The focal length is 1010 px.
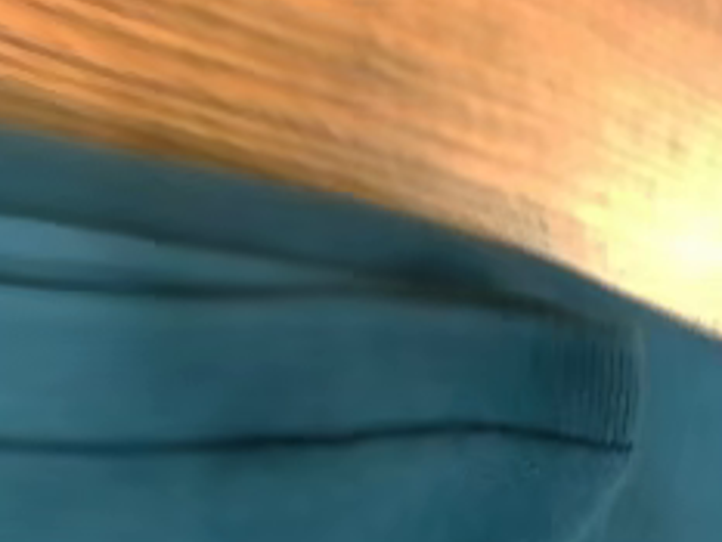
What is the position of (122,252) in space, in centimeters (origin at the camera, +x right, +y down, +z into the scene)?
(-3.9, -0.3, 16.4)

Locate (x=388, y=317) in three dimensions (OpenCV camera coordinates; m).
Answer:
(0.005, 0.009, 0.184)

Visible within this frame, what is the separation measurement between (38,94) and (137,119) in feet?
0.051

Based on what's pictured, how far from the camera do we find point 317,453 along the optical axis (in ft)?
0.609

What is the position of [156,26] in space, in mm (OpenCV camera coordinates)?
(-32, -38, 159)

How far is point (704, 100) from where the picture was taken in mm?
205

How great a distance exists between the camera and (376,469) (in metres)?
0.190

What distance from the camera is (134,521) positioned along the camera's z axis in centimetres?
17.6

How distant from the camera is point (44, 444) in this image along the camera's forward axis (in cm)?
16.7

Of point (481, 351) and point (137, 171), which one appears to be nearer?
point (137, 171)

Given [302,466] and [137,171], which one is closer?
[137,171]

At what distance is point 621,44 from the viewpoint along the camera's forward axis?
194 millimetres

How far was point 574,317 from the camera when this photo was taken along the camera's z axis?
0.203 metres

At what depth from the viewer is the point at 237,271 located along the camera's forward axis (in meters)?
0.173

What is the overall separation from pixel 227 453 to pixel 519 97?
0.084 m

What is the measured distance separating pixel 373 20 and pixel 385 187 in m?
0.029

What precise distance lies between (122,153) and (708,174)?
4.74 inches

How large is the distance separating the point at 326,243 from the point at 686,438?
103 mm

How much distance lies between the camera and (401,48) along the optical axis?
17.6 cm

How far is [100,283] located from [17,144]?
1.01 inches
